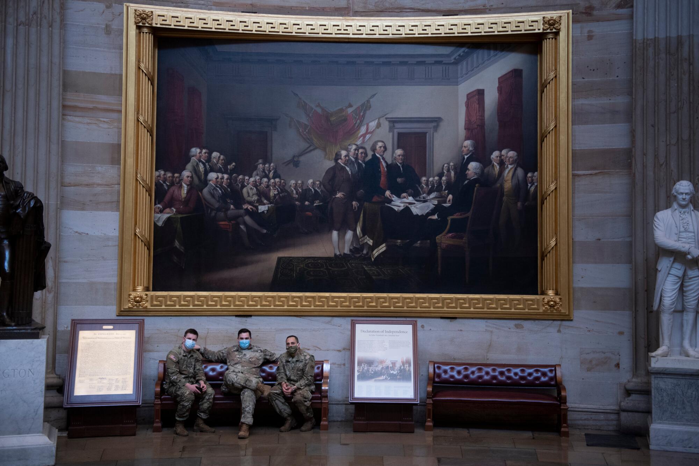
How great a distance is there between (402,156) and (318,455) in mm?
4351

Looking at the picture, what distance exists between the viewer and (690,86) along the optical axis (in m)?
9.23

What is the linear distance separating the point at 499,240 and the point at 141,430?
5636mm

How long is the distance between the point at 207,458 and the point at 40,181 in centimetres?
443

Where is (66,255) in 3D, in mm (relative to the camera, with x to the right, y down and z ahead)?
(-3966, 314, 9531)

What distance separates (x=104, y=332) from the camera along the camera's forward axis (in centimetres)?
922

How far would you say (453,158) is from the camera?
990cm

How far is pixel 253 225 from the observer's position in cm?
988

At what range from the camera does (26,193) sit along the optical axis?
7.67 metres

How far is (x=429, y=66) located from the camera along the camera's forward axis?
999cm

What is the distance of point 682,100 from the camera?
9242 mm

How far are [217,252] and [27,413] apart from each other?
3.34 metres

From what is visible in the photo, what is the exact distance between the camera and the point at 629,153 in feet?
31.3

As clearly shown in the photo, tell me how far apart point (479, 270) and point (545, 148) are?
1.99m

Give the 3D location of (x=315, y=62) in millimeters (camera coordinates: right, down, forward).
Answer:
(-501, -2509, 10000)

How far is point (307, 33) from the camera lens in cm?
985

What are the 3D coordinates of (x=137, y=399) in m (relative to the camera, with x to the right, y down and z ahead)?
(-2.80, 2.19, 8.95)

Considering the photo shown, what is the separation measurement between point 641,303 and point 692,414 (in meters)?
1.59
